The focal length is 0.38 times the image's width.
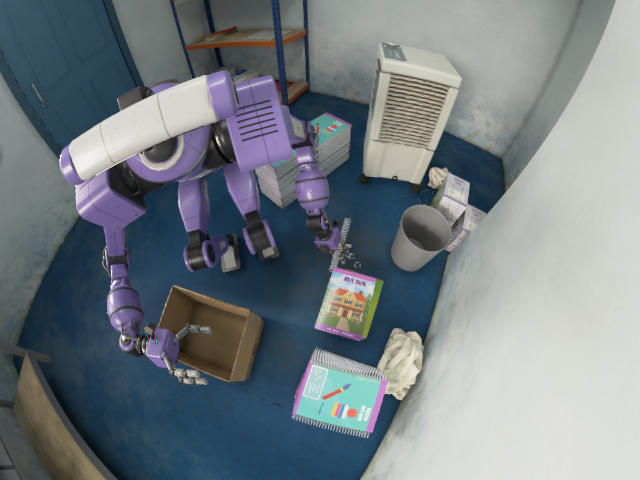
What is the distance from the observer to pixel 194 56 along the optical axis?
1780 millimetres

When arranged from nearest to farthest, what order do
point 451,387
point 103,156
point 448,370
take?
point 103,156 < point 451,387 < point 448,370

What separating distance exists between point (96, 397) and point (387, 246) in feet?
6.315

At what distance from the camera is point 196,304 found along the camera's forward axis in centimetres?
109.2

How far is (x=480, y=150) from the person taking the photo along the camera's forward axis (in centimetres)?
167.0

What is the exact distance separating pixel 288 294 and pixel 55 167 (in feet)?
6.671

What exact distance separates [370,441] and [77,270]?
6.955 feet

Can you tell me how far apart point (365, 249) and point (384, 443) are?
939 millimetres

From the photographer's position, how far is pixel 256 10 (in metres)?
1.407

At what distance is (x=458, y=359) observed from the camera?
628 mm

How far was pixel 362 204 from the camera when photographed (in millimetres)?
1376

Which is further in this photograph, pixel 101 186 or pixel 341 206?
pixel 341 206

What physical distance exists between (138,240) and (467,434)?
5.941 ft

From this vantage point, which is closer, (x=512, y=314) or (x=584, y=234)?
(x=584, y=234)

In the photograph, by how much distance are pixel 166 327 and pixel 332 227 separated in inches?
32.93

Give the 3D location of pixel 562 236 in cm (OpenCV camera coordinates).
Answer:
(53.7, -0.8, 35.5)

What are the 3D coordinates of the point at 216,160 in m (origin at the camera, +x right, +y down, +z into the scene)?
(-0.222, -0.170, 0.476)

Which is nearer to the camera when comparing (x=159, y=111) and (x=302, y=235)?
(x=159, y=111)

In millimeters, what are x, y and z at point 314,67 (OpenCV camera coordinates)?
(-48, -1506, 1779)

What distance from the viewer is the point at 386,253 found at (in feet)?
4.031

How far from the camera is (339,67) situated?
1694mm

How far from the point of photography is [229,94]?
0.287 metres

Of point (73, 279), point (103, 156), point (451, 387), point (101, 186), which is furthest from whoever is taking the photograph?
point (73, 279)
